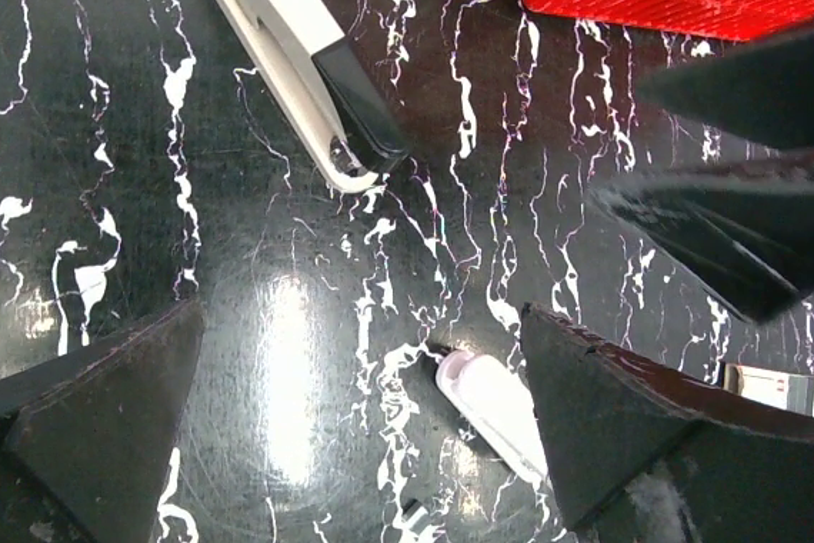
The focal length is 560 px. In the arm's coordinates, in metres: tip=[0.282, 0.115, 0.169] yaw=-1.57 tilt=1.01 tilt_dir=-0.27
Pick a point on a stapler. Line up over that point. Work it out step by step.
Stapler: pixel (290, 33)
Where the gripper would land: (239, 305)
Gap right in the picture ≈ 0.009 m
Gap up in the picture ≈ 0.130 m
Picture right, in the arm's axes = (cos(yaw), sin(yaw)) = (cos(-1.57), sin(-1.57)) = (0.001, -1.000)
Picture up, in the arm's axes = (-sin(yaw), cos(yaw)) = (1.000, 0.001)
Move = gap right × picture right + gap up × picture up = 0.009 × (0.001, -1.000) + 0.130 × (1.000, 0.001) = (0.130, -0.009) m
Goal = tip + move = (0.282, 0.115) + (0.130, -0.009) = (0.412, 0.106) m
Distance to move = √(0.130² + (-0.009)²) = 0.130 m
Already lined up (within 0.02 m)? 0.130 ≥ 0.02, so no
